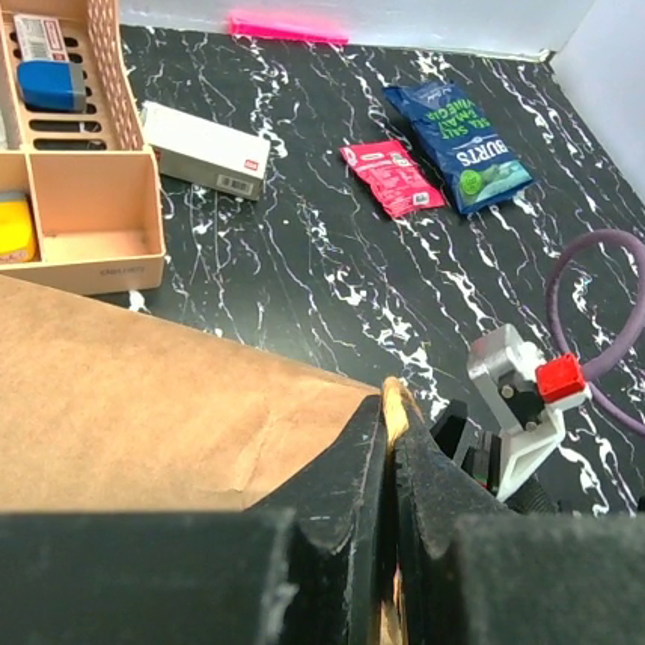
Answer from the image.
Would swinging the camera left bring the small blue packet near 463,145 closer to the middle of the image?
no
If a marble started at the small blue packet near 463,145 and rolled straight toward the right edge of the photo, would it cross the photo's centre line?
no
